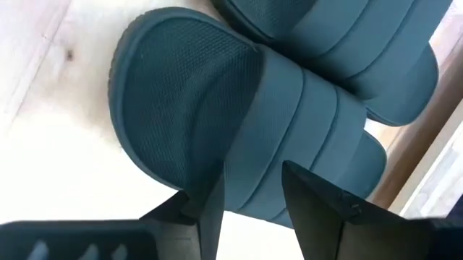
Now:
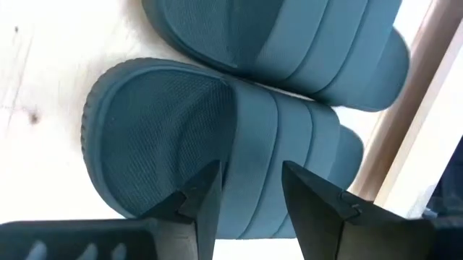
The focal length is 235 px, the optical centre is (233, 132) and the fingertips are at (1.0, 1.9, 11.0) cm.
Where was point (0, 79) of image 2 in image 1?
[47, 9]
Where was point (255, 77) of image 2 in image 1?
[288, 52]
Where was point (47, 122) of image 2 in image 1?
[81, 60]
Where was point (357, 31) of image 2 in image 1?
[400, 26]
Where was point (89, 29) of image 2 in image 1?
out of view
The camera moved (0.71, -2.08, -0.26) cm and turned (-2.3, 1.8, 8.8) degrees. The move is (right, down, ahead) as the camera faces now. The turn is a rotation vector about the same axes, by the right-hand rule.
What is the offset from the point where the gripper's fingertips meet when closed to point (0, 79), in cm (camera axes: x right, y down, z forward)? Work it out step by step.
In image 1: (47, 9)
Lens distortion: small
With the camera's turn undone = (47, 9) rotated by (2.3, -1.8, -8.8) degrees = (12, 25)
Parallax in y = 25 - 79 = -54 px
Pixels from centre = 25 - 132 = -107 px
Depth = (focal length * move down - pixels from centre * move ahead) / parallax = (235 * (-2.08) - (-107) * (-0.26)) / (-54) = (-488.8 - 27.82) / (-54) = -516.62 / (-54) = 9.6 cm
Right of the camera = (x - centre x) * depth / focal length = (0 - 233) * 9.6 / 235 = -9.5 cm
Down from the camera = (y - centre y) * depth / focal length = (79 - 132) * 9.6 / 235 = -2.2 cm
Offset = (right, down, depth) - fingertips = (-9.5, -2.2, 9.6) - (1.0, 1.9, 11.0) = (-10.5, -4.1, -1.4) cm
Is that point where the fingertips would close? no
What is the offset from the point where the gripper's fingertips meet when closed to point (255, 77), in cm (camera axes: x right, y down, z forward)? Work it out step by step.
In image 1: (288, 52)
Lens distortion: small
With the camera's turn undone = (288, 52) rotated by (2.3, -1.8, -8.8) degrees = (267, 35)
Parallax in y = 35 - 77 = -42 px
Pixels from centre = 35 - 132 = -97 px
Depth = (focal length * move down - pixels from centre * move ahead) / parallax = (235 * (-2.08) - (-97) * (-0.26)) / (-42) = (-488.8 - 25.22) / (-42) = -514.02 / (-42) = 12.2 cm
Right of the camera = (x - centre x) * depth / focal length = (255 - 233) * 12.2 / 235 = 1.1 cm
Down from the camera = (y - centre y) * depth / focal length = (77 - 132) * 12.2 / 235 = -2.9 cm
Offset = (right, down, depth) - fingertips = (1.1, -2.9, 12.2) - (1.0, 1.9, 11.0) = (0.1, -4.8, 1.2) cm
Is that point where the fingertips would close? no
